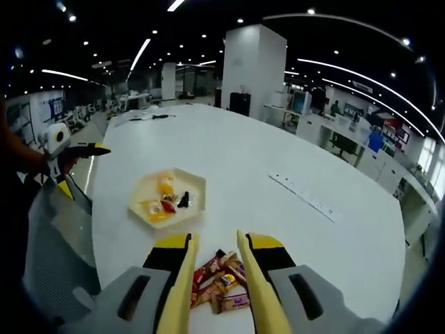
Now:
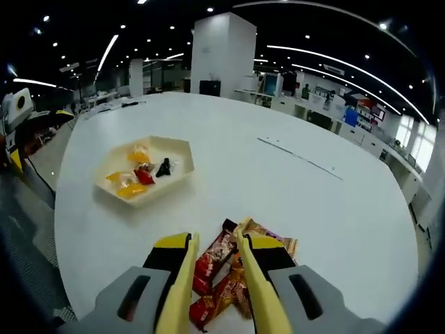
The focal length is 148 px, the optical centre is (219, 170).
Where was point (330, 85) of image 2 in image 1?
[359, 103]
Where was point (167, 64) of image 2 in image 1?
[199, 69]
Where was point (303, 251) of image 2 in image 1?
hidden
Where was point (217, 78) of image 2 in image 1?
[247, 91]
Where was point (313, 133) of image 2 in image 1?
[328, 166]
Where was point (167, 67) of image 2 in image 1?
[199, 72]
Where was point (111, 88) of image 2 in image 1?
[143, 89]
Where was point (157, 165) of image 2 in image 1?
[179, 196]
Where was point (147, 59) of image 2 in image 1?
[179, 63]
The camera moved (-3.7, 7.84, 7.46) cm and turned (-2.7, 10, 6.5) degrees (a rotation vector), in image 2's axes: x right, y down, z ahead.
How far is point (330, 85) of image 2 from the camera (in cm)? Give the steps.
In image 1: (359, 103)
Lens distortion: too large to triangulate
Depth ≈ 424.6 cm
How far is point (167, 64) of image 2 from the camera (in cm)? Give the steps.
In image 1: (199, 69)
Lens distortion: too large to triangulate
Depth ≈ 464.8 cm
